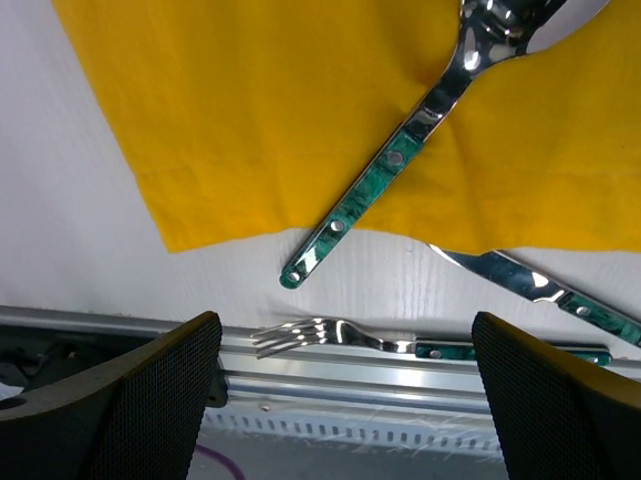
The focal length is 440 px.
In the image, the sideways direction toward the yellow cloth at (247, 107) for the gripper is left.
from the camera's view, the yellow cloth at (247, 107) is, relative to the spoon at (500, 30), on the left.
Sliding the yellow cloth at (247, 107) over to the spoon at (500, 30) would move it in the image in this vertical direction: up.
